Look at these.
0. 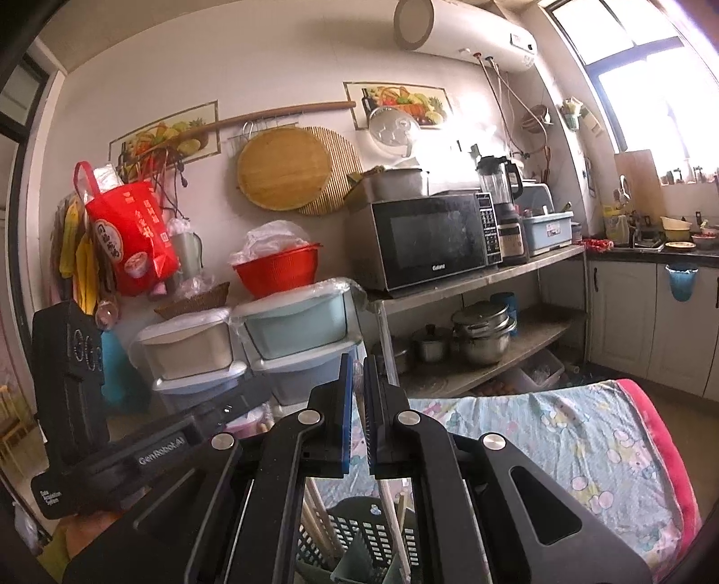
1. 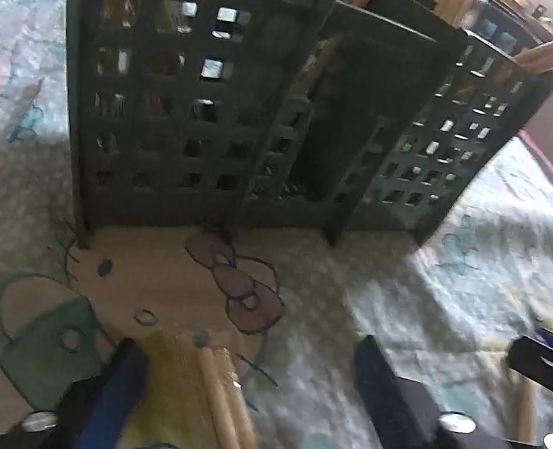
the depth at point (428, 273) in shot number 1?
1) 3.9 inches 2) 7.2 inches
2
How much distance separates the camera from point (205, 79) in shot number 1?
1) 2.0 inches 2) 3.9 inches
2
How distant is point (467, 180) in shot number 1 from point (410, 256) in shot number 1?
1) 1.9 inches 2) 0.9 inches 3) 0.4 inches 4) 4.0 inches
1
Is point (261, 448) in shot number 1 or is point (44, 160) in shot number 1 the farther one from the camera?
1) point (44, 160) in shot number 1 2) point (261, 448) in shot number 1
1
